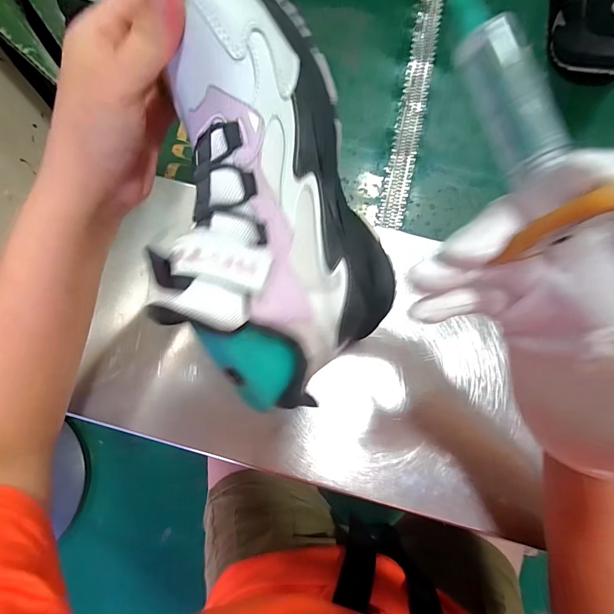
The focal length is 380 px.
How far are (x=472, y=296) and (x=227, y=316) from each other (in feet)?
0.374

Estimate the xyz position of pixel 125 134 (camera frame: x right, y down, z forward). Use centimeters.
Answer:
(-9.7, -9.0, 20.2)

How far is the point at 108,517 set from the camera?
3.063 ft

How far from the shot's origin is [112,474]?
96.9 centimetres

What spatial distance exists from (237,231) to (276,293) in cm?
3.8

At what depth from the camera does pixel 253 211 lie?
0.662 ft

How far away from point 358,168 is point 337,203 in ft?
0.594

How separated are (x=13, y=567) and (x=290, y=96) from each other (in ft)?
0.893

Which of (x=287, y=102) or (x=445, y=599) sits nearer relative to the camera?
(x=287, y=102)

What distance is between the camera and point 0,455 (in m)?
0.211

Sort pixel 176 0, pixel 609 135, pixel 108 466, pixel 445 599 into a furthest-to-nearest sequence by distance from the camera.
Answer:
pixel 108 466 → pixel 609 135 → pixel 445 599 → pixel 176 0

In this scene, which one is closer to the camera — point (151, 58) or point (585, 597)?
point (151, 58)

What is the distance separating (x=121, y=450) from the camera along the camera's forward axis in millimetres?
989

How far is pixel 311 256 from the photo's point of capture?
0.222m

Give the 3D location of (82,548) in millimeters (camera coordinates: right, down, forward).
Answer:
(-593, 637, 888)

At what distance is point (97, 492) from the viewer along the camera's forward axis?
94.9cm

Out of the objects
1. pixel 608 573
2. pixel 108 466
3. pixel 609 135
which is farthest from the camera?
pixel 108 466

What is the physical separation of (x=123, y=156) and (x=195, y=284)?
8.9 cm

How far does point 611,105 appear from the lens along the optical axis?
0.441 metres

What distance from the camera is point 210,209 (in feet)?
0.660

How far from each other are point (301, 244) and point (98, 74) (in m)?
0.133

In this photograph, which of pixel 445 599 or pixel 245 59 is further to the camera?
pixel 445 599

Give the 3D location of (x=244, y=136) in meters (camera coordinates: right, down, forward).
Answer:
(-0.033, -0.085, 0.198)
